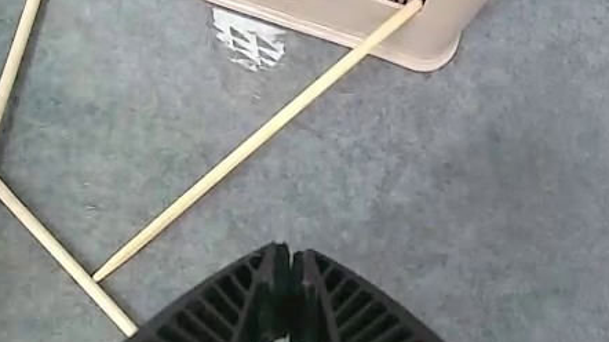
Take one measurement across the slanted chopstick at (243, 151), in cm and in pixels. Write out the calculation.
Actual size ≈ 19.1 cm
Edges: (94, 279), (419, 1)
Size in the image = √((419 − 94)² + (279 − 1)²) = 428 px
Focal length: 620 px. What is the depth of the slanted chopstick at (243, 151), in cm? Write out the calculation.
Distance from the camera = focal length × actual size ÷ size in the image = 620 × 19.1 ÷ 428 = 27.7 cm
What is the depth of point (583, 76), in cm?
32.7
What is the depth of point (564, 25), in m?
0.332
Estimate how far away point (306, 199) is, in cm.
30.3
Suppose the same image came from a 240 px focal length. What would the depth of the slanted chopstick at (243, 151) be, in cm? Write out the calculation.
Distance from the camera = focal length × actual size ÷ size in the image = 240 × 19.1 ÷ 428 = 10.7 cm
